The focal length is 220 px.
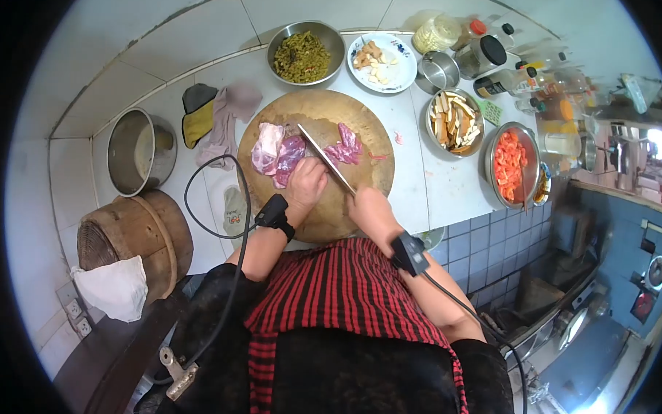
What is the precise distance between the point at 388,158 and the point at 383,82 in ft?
0.71

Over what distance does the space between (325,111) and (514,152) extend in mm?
580

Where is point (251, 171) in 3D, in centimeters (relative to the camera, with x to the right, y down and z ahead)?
(-18.9, -8.5, 50.3)

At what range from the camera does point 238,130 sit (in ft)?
1.76

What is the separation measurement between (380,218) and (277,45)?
1.590ft

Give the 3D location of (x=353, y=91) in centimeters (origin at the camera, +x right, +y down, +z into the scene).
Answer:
(5.4, -30.1, 53.0)

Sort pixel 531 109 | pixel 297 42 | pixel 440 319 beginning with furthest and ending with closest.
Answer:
pixel 531 109, pixel 297 42, pixel 440 319

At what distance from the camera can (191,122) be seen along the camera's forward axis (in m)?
0.49

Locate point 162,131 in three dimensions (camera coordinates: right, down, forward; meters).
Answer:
(-0.441, -0.192, 0.433)

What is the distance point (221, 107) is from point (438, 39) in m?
0.59

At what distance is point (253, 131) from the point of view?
0.49 m

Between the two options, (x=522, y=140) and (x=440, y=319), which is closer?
(x=440, y=319)

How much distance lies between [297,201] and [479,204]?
56.4cm

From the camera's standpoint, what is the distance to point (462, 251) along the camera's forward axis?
150.2cm

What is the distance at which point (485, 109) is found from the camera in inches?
21.85

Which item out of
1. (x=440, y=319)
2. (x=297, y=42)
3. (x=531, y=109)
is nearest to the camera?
(x=440, y=319)

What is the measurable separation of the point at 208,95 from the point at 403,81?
1.737 ft

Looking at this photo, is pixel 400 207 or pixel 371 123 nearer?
pixel 371 123

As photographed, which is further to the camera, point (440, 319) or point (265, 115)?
point (265, 115)

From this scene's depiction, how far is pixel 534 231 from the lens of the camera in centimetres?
161.8

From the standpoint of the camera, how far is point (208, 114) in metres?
0.50

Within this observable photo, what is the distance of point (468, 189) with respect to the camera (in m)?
0.59

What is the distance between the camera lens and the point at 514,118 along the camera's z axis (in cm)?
57.3
